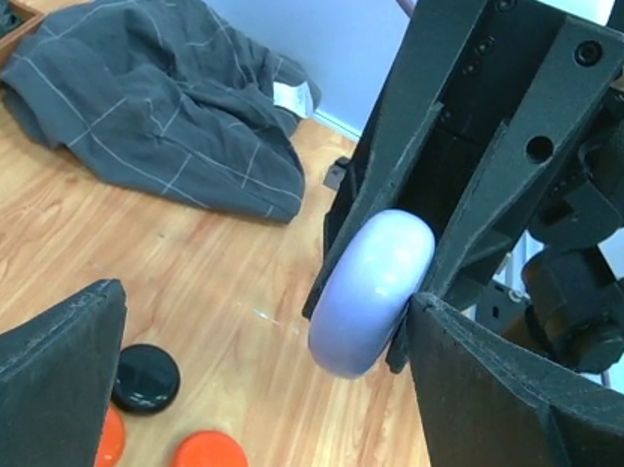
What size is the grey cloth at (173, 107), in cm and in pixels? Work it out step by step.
True size: about 28.7 cm
Endpoints: (51, 15), (299, 202)
Size in the image = sqrt((299 - 51)^2 + (202 - 15)^2) = 311 px
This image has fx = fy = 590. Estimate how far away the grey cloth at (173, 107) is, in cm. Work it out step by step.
Distance = focal length * true size / size in the image = 590 * 28.7 / 311 = 54.4 cm
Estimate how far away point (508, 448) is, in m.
0.085
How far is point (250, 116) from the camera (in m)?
0.571
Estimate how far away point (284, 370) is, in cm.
44.5
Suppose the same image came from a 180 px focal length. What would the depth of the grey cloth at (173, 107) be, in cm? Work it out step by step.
Distance = focal length * true size / size in the image = 180 * 28.7 / 311 = 16.6 cm
